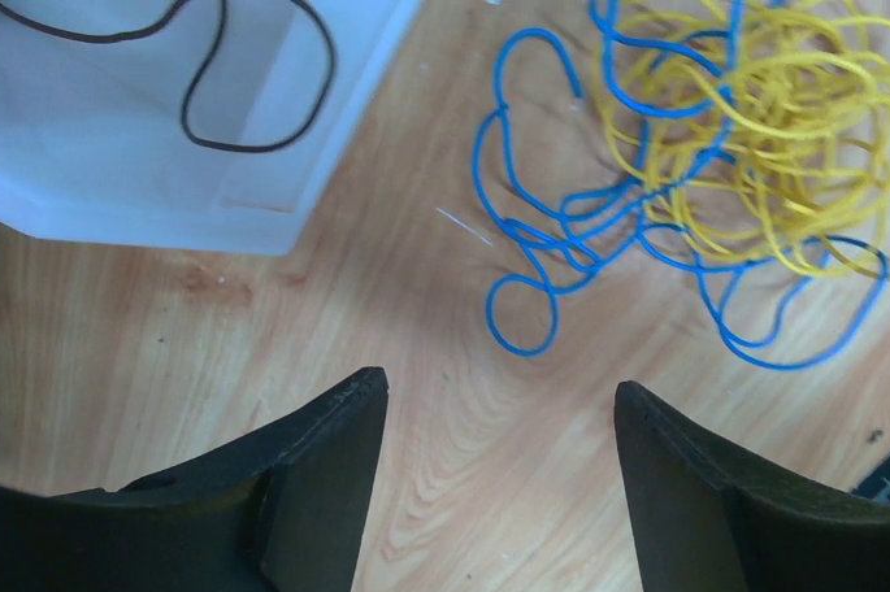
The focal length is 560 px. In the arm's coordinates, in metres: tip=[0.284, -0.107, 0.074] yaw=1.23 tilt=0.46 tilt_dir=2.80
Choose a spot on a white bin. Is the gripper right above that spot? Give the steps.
White bin: pixel (69, 155)
Where the gripper would land: (503, 297)
Gap right in the picture ≈ -0.099 m
Gap up in the picture ≈ 0.059 m
Picture right, in the arm's axes = (cos(yaw), sin(yaw)) = (cos(1.23), sin(1.23)) = (0.334, 0.942)
Picture up, in the arm's axes = (-sin(yaw), cos(yaw)) = (-0.942, 0.334)
Move = gap right × picture right + gap up × picture up = -0.099 × (0.334, 0.942) + 0.059 × (-0.942, 0.334) = (-0.089, -0.074) m
New position = tip + move = (0.284, -0.107) + (-0.089, -0.074) = (0.195, -0.181) m
Distance to move = √((-0.089)² + (-0.074)²) = 0.116 m
Lined up (within 0.02 m)? 0.116 ≥ 0.02, so no
